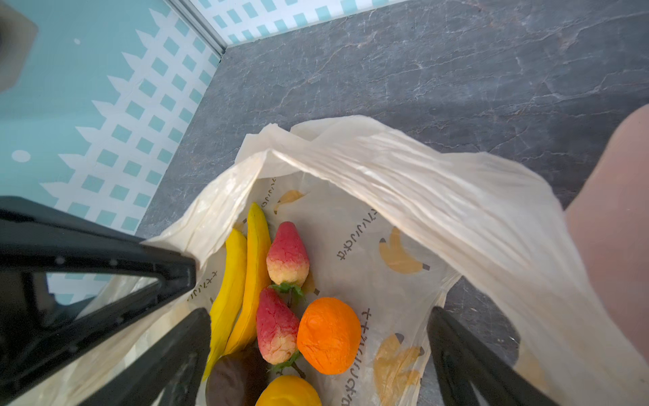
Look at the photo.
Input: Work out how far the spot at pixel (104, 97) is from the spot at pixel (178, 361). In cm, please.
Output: The Euclidean distance from the spot at pixel (104, 97) to the spot at pixel (178, 361) measures 64.3 centimeters.
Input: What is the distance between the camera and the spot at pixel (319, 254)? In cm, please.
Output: The depth of the spot at pixel (319, 254) is 27.7 centimeters.
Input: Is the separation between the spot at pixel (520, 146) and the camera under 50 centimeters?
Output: Yep
